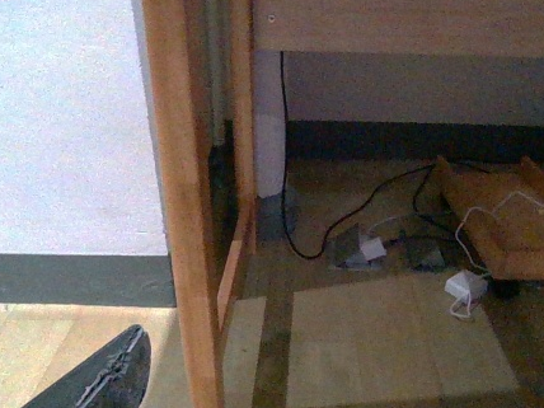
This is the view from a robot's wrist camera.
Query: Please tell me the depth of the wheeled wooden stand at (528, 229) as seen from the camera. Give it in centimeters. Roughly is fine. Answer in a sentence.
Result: The wheeled wooden stand at (528, 229) has a depth from the camera of 101 centimeters.
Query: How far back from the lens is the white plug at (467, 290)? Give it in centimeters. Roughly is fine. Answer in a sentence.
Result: The camera's distance to the white plug at (467, 290) comes out to 90 centimeters.
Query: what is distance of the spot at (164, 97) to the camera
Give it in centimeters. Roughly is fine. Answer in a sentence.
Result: The distance from the camera to the spot at (164, 97) is 43 centimeters.
